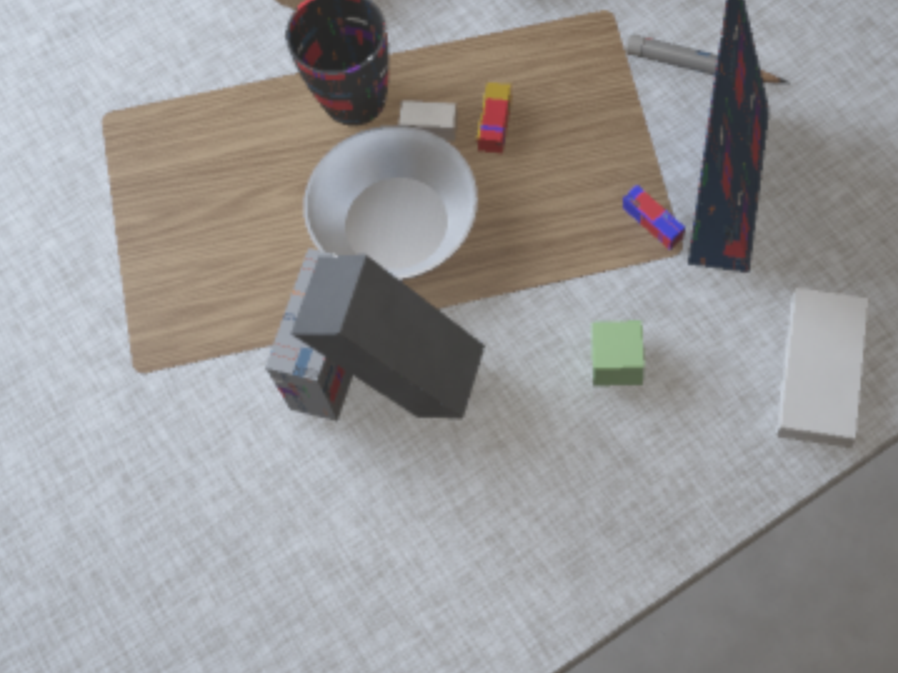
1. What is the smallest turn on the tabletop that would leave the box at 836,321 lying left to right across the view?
79°
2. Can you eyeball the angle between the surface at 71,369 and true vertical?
90°
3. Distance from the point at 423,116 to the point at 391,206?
8.0 centimeters
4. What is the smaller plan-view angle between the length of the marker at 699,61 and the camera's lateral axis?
18°
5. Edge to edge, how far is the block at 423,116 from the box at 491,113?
2.0 centimeters
